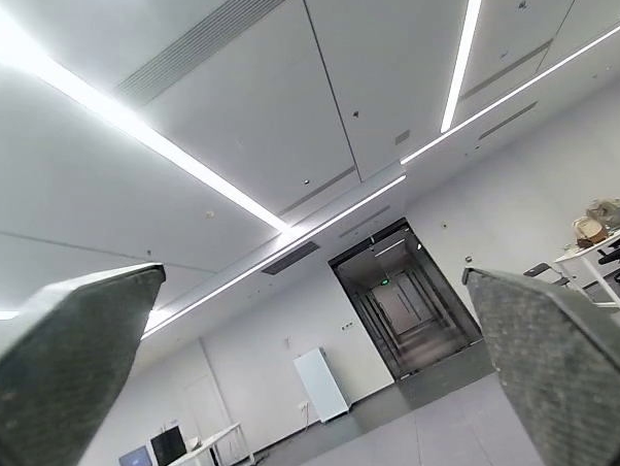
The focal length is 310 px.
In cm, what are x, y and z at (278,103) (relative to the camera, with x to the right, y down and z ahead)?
(-21.7, -89.6, 225.1)

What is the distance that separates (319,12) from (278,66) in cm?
36.5

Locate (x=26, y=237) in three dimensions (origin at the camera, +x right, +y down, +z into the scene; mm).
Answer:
(-1937, 34, 2164)

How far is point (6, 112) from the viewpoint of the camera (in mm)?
1510

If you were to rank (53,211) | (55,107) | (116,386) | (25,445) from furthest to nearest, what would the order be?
(53,211)
(55,107)
(116,386)
(25,445)

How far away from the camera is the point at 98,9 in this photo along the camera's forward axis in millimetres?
1343

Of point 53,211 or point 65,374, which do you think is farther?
point 53,211

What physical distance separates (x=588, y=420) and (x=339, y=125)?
2.878 metres

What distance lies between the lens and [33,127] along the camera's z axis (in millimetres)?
1627

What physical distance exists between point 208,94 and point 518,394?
7.123ft

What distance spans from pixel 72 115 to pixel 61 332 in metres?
2.102

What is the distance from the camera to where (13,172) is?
5.788ft

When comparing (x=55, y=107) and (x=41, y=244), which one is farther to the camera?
(x=41, y=244)

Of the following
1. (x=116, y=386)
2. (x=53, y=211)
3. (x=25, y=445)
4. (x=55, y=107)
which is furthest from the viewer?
(x=53, y=211)

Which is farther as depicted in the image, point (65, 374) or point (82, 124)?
point (82, 124)

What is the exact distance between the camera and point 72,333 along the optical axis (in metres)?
0.058

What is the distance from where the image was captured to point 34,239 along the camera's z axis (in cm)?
221.9

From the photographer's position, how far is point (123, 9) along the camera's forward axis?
54.58 inches

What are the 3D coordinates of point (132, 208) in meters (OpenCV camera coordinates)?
(-1.348, -0.180, 2.423)

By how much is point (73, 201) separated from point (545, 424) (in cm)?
262.3

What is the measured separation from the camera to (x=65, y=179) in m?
1.960

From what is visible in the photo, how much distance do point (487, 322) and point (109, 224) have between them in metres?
2.854

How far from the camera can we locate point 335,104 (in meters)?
2.522
